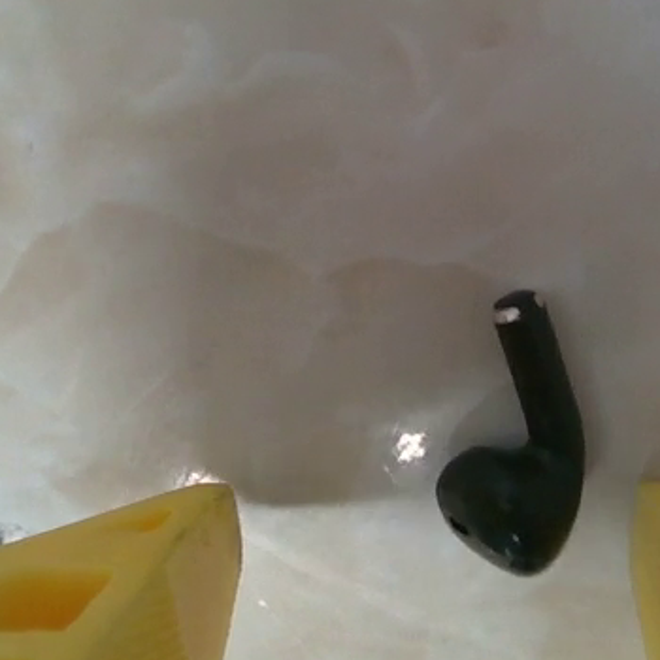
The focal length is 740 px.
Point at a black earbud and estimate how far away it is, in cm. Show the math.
Location: (521, 478)
Edge pixels: (488, 558), (557, 343)
Apparent span = √((557 − 488)² + (558 − 343)²) = 226 px
Physical span ≈ 2.7 cm
Distance from the camera = focal length × physical span ÷ apparent span = 740 × 2.7 ÷ 226 = 8.8 cm
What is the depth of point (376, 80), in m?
0.08
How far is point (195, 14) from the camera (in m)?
0.08
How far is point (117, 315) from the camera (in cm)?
9.4
